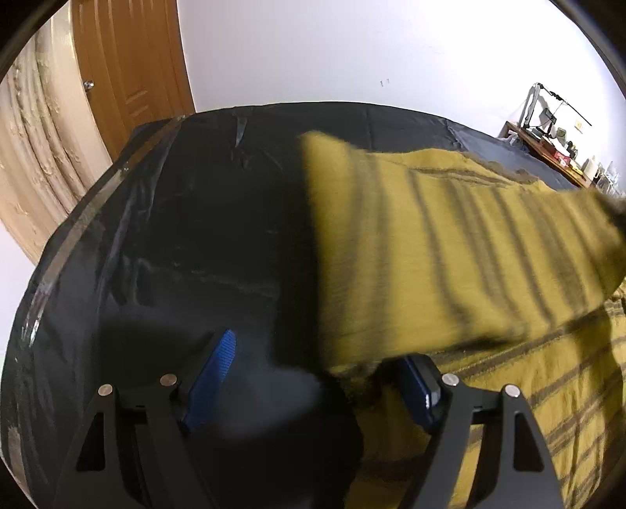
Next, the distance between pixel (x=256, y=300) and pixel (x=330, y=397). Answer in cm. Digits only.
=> 7.7
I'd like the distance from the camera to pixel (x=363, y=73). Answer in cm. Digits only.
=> 114.9
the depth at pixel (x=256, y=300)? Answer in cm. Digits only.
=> 15.5
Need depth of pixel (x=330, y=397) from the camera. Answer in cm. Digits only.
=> 12.4
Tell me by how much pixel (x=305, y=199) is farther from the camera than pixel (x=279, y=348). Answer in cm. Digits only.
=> 7.0
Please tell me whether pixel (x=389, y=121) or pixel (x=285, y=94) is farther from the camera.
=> pixel (x=285, y=94)
